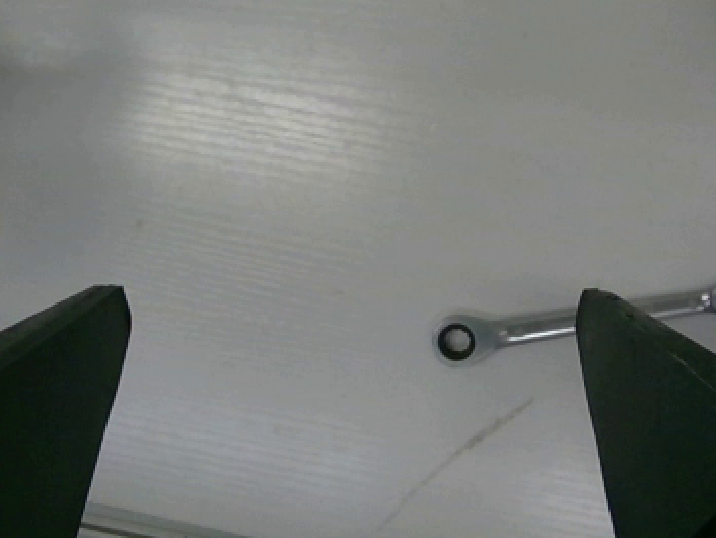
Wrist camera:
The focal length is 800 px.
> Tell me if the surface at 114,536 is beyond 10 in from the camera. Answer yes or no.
yes
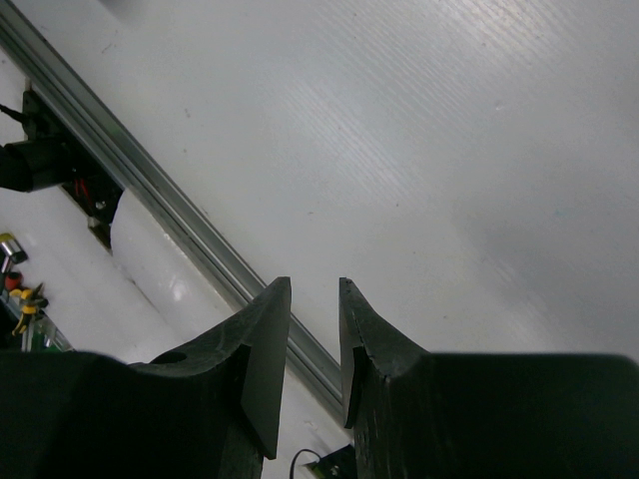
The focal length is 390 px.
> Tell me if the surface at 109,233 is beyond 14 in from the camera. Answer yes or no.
yes
